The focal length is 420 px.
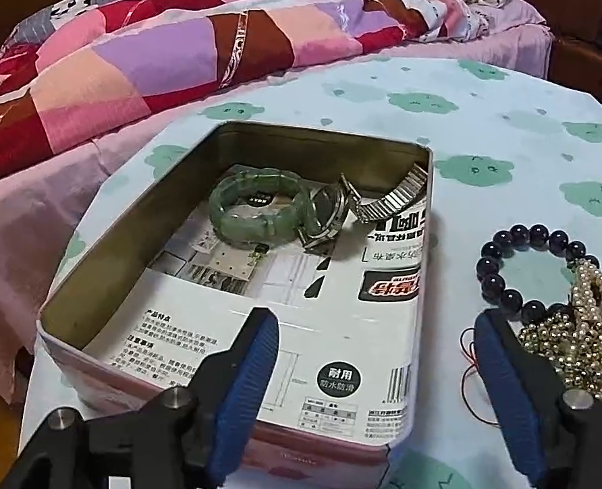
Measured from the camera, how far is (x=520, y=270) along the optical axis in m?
0.224

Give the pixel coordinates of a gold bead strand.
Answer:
(585, 332)

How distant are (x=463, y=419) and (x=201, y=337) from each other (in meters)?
0.127

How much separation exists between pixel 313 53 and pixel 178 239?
774mm

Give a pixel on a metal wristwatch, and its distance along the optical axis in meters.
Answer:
(390, 202), 0.266 meters

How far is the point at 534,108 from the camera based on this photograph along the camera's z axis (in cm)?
37.0

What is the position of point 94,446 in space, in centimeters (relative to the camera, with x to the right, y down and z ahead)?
(-4.5, 4.2, 7.1)

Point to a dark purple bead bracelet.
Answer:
[531,260]

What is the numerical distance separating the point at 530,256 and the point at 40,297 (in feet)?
2.701

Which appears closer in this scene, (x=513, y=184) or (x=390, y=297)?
(x=390, y=297)

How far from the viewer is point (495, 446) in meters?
0.148

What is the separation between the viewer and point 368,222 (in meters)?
0.258

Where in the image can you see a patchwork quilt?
(208,48)

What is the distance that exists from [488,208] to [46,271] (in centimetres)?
76.3

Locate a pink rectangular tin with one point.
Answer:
[234, 325]

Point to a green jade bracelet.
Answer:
(256,206)

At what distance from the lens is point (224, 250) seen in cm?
24.6

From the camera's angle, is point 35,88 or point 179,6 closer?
point 35,88

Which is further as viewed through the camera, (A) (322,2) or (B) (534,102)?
(A) (322,2)

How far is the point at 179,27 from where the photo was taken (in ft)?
2.564

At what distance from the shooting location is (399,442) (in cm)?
11.2

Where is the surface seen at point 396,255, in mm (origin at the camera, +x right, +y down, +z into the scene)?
(54, 6, 234)

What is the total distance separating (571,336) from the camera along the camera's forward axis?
0.164 meters
